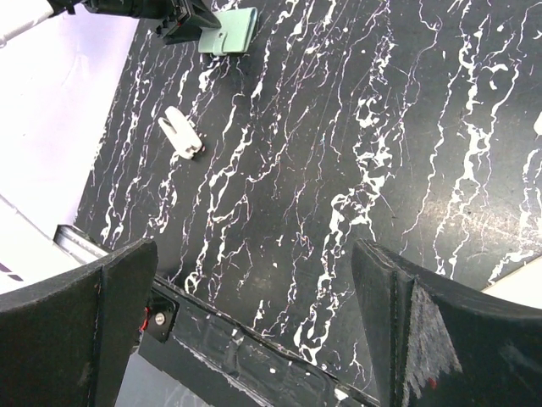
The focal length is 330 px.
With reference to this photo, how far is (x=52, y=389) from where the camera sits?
2.97 inches

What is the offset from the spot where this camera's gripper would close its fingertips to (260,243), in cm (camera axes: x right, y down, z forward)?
(-0.8, 3.7, 33.2)

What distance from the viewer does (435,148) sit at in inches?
15.17

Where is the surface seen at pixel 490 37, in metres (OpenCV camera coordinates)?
(0.250, -0.192, 0.376)

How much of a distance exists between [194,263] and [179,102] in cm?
30.1

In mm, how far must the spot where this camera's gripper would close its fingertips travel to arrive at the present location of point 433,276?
76

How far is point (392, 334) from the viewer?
0.10 metres

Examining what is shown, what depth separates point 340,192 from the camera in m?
0.43

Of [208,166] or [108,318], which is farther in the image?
[208,166]

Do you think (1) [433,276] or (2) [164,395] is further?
(2) [164,395]

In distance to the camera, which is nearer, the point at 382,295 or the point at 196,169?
the point at 382,295

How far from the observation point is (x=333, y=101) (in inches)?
18.15

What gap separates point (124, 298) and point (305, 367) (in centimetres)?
36.6

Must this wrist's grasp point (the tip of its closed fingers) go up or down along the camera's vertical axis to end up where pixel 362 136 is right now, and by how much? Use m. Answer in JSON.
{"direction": "up", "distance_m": 0.108}

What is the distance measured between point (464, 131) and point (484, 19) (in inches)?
5.28

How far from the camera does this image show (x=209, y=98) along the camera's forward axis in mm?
582

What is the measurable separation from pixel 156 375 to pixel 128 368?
7.1 cm

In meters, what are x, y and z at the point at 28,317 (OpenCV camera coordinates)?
(-0.050, 0.023, 0.067)

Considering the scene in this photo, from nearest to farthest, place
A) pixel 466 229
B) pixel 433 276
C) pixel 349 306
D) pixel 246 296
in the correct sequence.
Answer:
1. pixel 433 276
2. pixel 466 229
3. pixel 349 306
4. pixel 246 296

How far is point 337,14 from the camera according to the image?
481 millimetres

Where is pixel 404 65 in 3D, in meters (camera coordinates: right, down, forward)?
(0.169, -0.179, 0.420)

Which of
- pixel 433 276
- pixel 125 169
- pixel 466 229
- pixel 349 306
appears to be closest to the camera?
pixel 433 276

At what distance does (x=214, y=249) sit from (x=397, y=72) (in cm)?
35.9

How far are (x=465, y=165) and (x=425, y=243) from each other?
0.10 meters

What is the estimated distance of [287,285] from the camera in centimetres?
44.9

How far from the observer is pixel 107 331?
0.329 ft

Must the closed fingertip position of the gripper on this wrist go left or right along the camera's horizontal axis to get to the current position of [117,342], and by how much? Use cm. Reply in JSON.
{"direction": "left", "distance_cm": 4.2}
